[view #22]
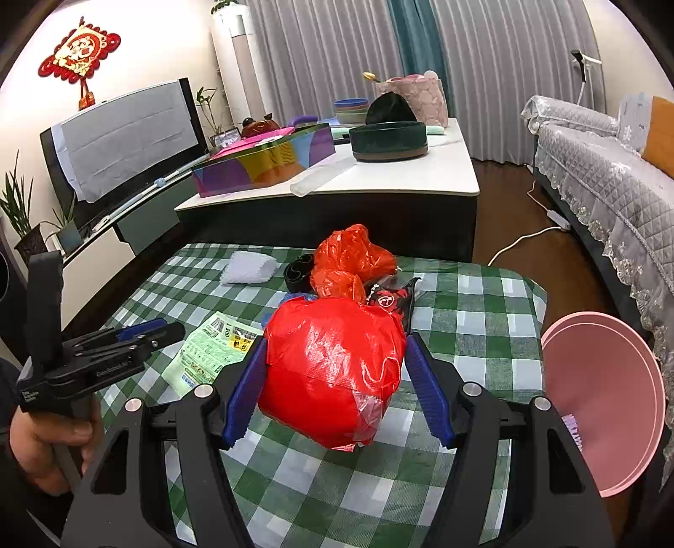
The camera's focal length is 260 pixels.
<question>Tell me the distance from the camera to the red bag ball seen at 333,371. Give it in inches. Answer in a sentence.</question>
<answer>Its depth is about 3.9 inches.</answer>
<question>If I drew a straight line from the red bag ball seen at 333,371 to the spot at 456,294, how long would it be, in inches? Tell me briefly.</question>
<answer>Somewhere around 8.8 inches.</answer>
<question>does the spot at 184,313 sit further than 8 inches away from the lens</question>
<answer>yes</answer>
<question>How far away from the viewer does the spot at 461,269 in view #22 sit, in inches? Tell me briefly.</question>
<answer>11.8 inches, roughly.</answer>
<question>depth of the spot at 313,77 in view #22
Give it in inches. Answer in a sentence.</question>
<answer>It's roughly 67.4 inches from the lens.</answer>
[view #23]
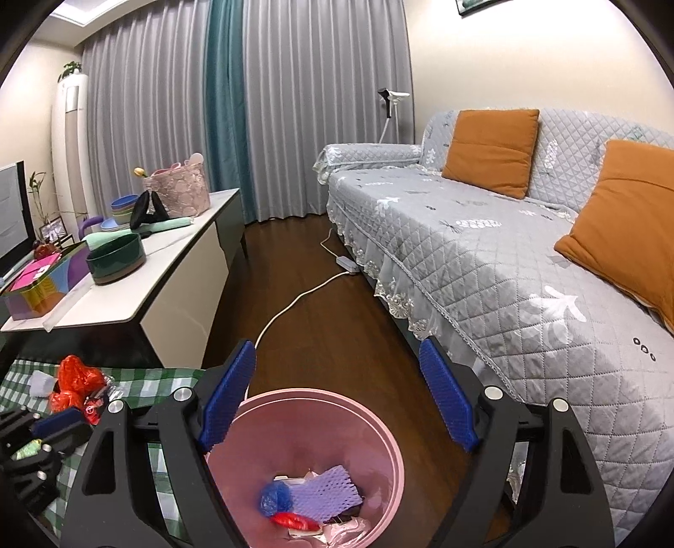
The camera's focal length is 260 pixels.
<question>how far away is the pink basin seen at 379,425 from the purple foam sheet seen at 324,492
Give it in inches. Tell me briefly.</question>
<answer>Roughly 8.8 inches in a straight line.</answer>
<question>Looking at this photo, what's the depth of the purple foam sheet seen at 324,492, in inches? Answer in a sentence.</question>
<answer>It's about 13.4 inches away.</answer>
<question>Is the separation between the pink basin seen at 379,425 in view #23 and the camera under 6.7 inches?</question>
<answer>no</answer>
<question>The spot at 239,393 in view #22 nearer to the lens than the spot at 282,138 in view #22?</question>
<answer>yes</answer>
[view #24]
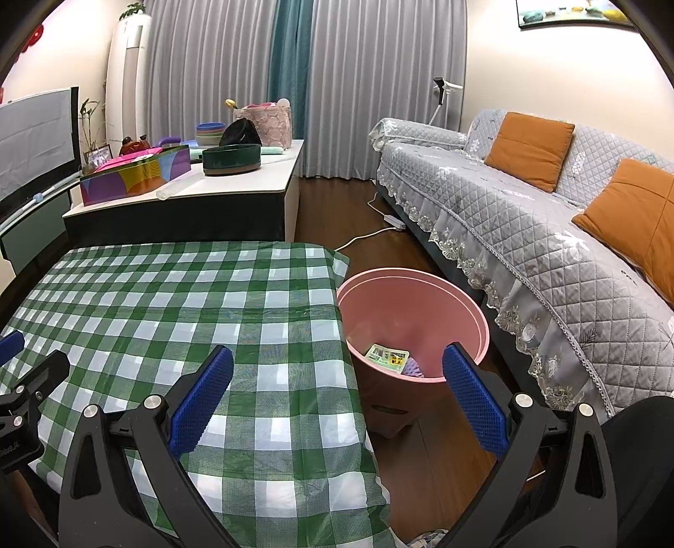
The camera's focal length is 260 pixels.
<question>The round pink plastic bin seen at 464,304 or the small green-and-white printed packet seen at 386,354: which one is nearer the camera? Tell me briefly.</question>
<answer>Looks like the round pink plastic bin.</answer>
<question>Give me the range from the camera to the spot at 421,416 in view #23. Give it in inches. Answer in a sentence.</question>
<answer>It's 21.5 inches away.</answer>
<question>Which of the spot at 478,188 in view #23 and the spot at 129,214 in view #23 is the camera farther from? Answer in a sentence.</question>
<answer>The more distant is the spot at 478,188 in view #23.</answer>
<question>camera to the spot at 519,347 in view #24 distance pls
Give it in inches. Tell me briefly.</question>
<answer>About 18.4 inches.</answer>
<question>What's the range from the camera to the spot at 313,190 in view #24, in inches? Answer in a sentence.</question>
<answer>It's roughly 73.5 inches from the lens.</answer>
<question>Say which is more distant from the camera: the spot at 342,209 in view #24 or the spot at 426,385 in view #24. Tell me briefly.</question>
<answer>Probably the spot at 342,209 in view #24.</answer>
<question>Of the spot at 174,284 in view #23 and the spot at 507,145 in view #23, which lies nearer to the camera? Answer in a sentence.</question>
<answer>The nearer one is the spot at 174,284 in view #23.</answer>
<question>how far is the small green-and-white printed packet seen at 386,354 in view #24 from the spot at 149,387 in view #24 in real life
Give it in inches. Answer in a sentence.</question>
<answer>It comes to 17.1 inches.</answer>
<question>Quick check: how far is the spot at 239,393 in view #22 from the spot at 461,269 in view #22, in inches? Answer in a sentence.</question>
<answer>It comes to 11.7 inches.</answer>
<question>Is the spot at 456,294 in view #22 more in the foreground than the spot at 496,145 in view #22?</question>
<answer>yes</answer>
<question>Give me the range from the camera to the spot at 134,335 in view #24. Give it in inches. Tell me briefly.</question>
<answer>Somewhere near 9.7 inches.</answer>
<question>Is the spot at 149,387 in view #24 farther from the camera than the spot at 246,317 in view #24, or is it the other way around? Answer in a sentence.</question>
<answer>The spot at 246,317 in view #24 is further.</answer>
